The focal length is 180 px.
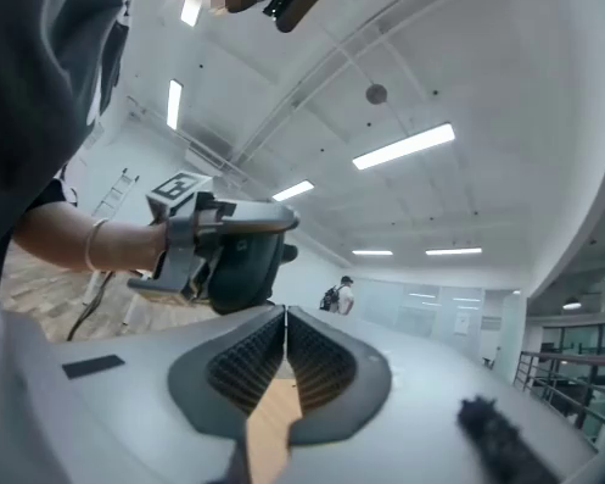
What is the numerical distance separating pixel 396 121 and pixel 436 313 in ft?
15.514

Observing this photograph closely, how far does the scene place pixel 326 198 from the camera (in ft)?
15.343

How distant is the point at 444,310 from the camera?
4.109m

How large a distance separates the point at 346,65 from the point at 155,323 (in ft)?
11.738

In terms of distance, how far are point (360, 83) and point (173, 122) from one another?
10.361 ft

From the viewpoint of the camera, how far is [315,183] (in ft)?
13.875

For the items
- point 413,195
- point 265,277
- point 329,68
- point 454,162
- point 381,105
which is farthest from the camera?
point 413,195

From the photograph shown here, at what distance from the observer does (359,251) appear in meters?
5.424

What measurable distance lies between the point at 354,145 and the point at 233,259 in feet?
10.923

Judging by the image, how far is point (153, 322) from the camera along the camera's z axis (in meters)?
1.603

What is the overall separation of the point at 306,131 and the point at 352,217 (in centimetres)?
299.2

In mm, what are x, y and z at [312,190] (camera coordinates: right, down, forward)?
(259, -1298, 4530)

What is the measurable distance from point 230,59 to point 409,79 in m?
2.444

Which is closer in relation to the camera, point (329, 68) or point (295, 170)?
point (329, 68)

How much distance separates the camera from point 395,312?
5.053 m

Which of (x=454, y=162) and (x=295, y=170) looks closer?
(x=454, y=162)

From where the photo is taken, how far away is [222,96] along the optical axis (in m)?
2.339

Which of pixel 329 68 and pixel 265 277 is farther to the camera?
pixel 329 68

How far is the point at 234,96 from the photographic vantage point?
7.591 feet

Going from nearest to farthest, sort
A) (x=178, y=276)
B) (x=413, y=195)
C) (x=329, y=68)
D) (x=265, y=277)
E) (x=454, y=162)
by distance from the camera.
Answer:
(x=178, y=276) → (x=265, y=277) → (x=329, y=68) → (x=454, y=162) → (x=413, y=195)

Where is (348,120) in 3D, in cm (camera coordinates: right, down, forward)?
(74.8, -185.2, 240.8)

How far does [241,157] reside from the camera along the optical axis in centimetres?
387.3

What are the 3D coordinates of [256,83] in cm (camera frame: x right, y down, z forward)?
(-66.2, -230.9, 202.9)
